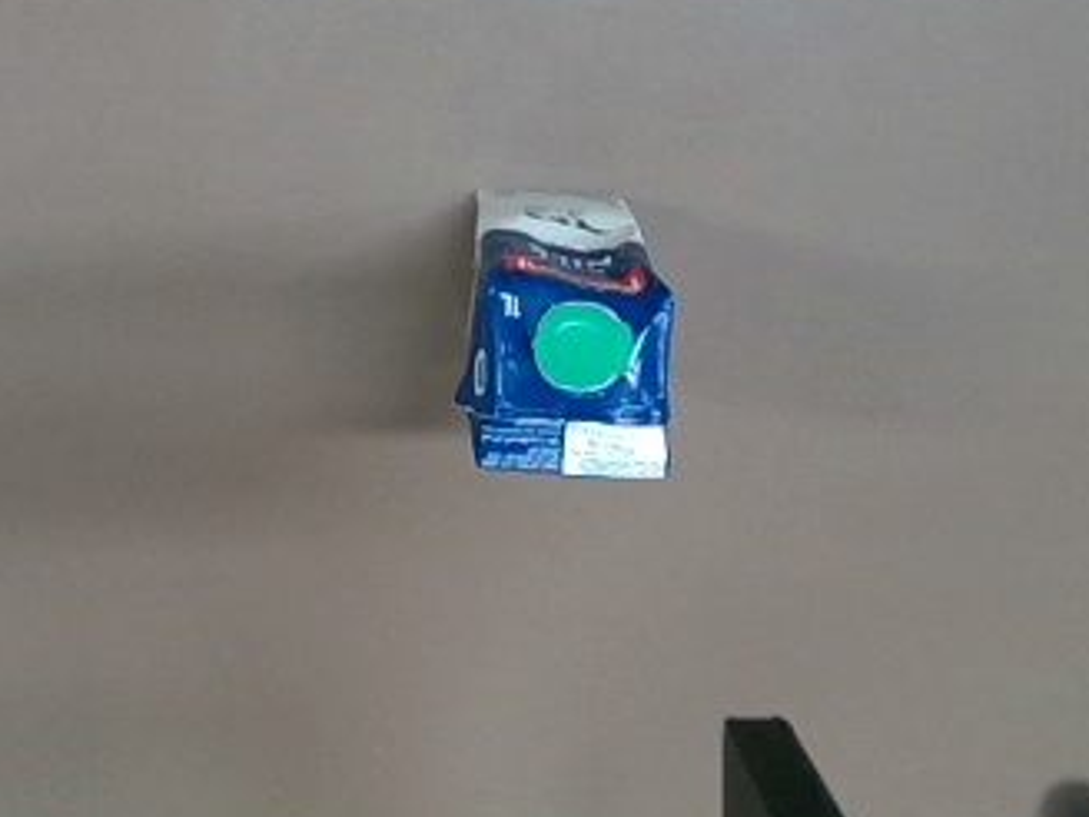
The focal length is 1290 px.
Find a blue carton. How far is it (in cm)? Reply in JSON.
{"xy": [566, 393], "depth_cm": 46.8}
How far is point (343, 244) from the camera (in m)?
0.664
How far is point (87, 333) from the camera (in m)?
0.673
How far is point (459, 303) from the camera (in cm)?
67.0
